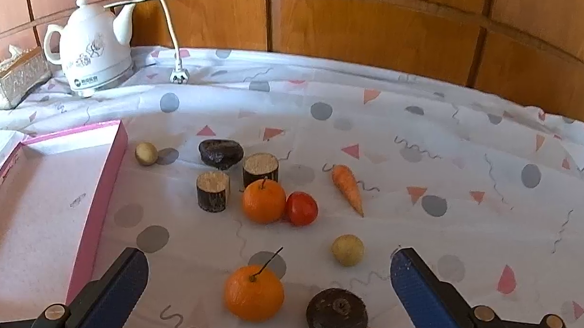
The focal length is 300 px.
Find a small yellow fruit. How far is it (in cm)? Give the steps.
Pixel: (348, 249)
Endpoints: (336, 261), (359, 238)
Size in the image = sqrt((359 - 336)^2 + (261 - 238)^2) = 33 px
Real size ≈ 2.6 cm
Depth = focal length * real size / size in the image = 300 * 2.6 / 33 = 23.6 cm
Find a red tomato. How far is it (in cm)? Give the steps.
Pixel: (302, 209)
Endpoints: (299, 226), (304, 192)
Size in the image = sqrt((304 - 299)^2 + (226 - 192)^2) = 34 px
Real size ≈ 3.0 cm
Depth = focal length * real size / size in the image = 300 * 3.0 / 34 = 26.5 cm
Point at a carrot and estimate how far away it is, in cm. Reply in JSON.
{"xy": [348, 188], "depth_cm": 28.5}
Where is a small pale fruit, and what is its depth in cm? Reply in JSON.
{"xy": [145, 153], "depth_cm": 31.1}
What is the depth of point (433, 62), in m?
0.452
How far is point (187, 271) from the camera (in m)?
0.221
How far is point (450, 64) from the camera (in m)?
0.442
